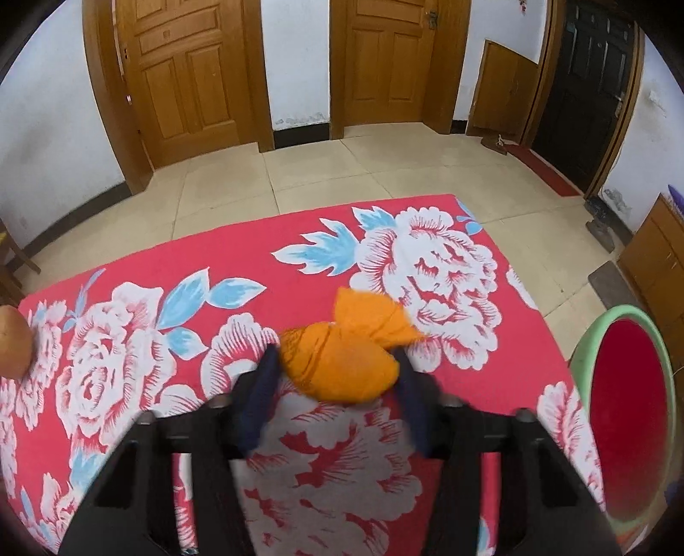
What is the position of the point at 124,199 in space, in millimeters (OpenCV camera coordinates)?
(-1401, -548, 1230)

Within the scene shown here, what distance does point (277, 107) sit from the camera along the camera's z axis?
1.24 metres

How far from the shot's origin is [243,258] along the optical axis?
17.1 centimetres

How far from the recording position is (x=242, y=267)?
6.55 inches

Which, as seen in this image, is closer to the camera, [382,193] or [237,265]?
[237,265]

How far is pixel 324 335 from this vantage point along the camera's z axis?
110 millimetres

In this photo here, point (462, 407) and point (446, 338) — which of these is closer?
point (462, 407)

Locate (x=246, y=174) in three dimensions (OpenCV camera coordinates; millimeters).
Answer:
(-497, -580, 1267)

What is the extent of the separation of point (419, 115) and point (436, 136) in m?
0.31

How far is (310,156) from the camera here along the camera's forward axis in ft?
4.50

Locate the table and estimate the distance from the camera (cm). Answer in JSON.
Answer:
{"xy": [256, 239], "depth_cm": 18.3}

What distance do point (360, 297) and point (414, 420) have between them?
7.7 cm

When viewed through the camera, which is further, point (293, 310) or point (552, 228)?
point (552, 228)

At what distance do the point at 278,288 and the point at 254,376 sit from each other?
7.1cm

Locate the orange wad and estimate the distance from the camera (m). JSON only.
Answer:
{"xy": [342, 359], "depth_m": 0.104}

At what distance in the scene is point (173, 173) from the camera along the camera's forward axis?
135.1 centimetres

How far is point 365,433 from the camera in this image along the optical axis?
108 millimetres

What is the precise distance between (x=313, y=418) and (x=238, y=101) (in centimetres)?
175.2

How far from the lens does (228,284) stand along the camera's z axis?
0.519 feet
